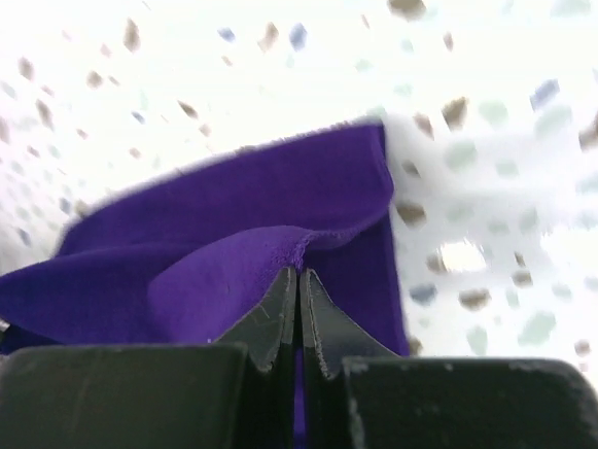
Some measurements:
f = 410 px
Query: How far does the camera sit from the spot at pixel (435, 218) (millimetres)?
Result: 258 millimetres
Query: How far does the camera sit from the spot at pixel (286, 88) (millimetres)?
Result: 282 millimetres
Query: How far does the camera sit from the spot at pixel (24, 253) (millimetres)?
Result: 461 millimetres
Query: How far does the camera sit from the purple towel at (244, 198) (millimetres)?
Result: 297 millimetres
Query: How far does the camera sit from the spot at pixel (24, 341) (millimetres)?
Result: 269 millimetres
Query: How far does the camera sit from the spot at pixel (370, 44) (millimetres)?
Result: 252 millimetres
